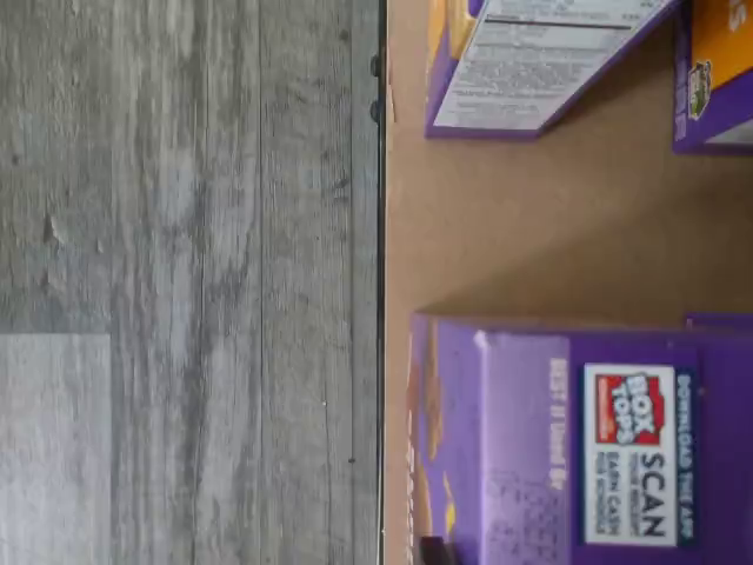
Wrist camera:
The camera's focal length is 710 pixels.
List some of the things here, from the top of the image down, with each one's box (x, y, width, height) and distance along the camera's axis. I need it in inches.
- purple cardboard box: [425, 0, 254, 139]; 8.2 in
- purple cardboard box: [674, 0, 79, 153]; 10.4 in

